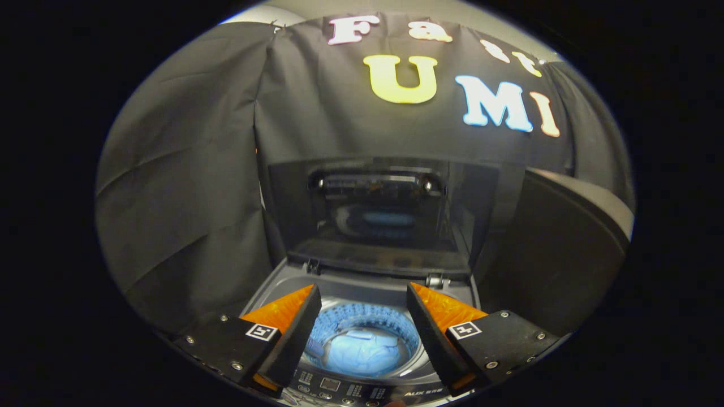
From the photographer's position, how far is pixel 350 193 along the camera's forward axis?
271mm

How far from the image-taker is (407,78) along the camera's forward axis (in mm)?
578

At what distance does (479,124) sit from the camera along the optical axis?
608mm

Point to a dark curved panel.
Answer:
[565,249]

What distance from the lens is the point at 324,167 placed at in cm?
25.9

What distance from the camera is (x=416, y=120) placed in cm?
65.8

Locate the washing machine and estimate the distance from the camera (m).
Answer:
[272, 288], 0.286 m

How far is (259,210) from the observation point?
0.667 metres

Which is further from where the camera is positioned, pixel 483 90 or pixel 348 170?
pixel 483 90

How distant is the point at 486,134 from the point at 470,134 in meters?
0.076

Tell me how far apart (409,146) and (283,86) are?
2.072 feet

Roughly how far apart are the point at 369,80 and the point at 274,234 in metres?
0.872

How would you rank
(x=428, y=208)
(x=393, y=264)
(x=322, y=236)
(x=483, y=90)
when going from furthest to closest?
(x=483, y=90) → (x=322, y=236) → (x=393, y=264) → (x=428, y=208)

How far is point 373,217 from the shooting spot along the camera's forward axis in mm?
282

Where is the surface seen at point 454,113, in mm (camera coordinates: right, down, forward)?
(368, -475, 618)

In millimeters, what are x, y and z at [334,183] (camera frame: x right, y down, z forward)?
(-50, -47, 268)

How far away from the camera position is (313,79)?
56.5cm

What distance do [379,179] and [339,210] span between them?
86 mm

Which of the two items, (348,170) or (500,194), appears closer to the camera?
(348,170)
